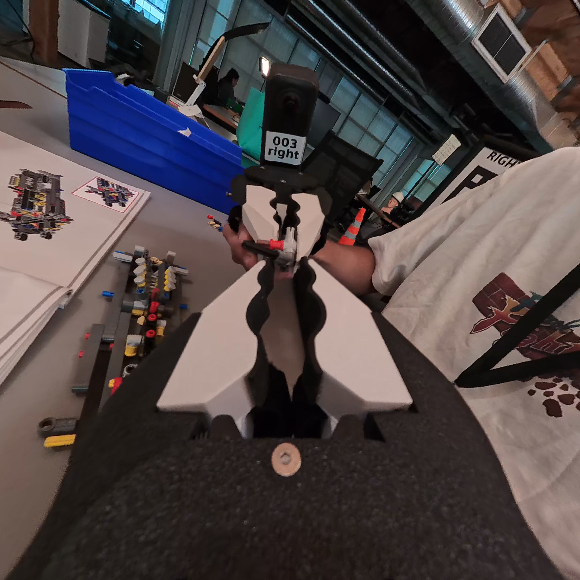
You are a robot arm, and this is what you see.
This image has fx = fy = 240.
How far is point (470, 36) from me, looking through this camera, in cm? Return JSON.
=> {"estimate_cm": 266}
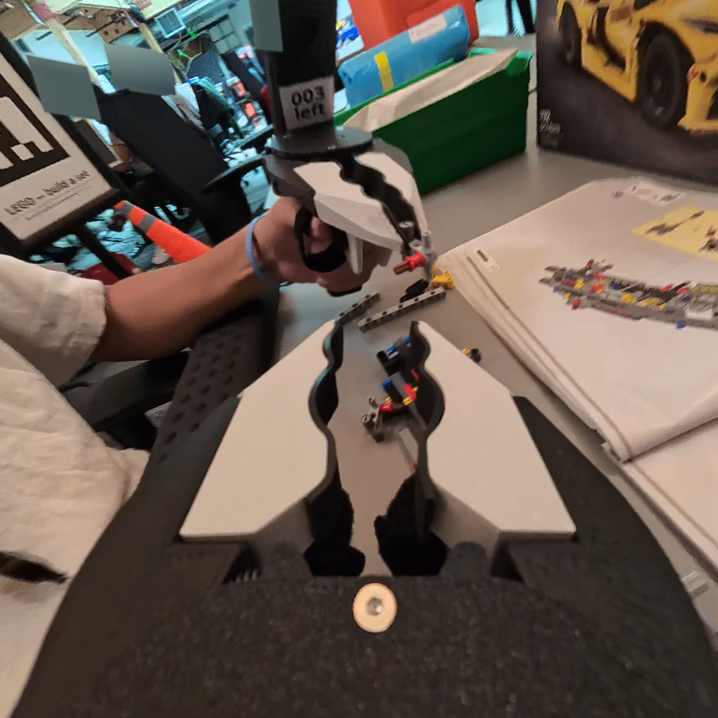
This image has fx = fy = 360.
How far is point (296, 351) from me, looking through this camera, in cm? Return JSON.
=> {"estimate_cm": 11}
